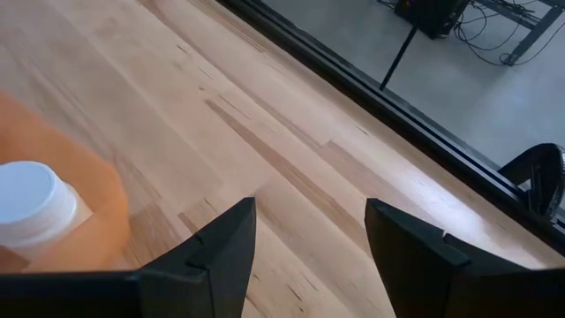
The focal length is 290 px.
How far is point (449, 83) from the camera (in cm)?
191.5
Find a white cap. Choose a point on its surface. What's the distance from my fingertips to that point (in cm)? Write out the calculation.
Where the fingertips would meet: at (316, 209), depth ≈ 10.9 cm
White cap: at (38, 200), depth ≈ 13.5 cm
Ahead = object depth - fingertip depth = 13.5 - 10.9 = 2.6 cm
Right of the fingertips ≈ -12.9 cm
Down from the fingertips ≈ 0.0 cm
Distance = √(ahead² + right² + down²) = √(2.6² + (-12.9)² + 0.0²) = 13.2 cm
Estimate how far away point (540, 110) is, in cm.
186.0
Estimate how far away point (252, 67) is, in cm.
33.9
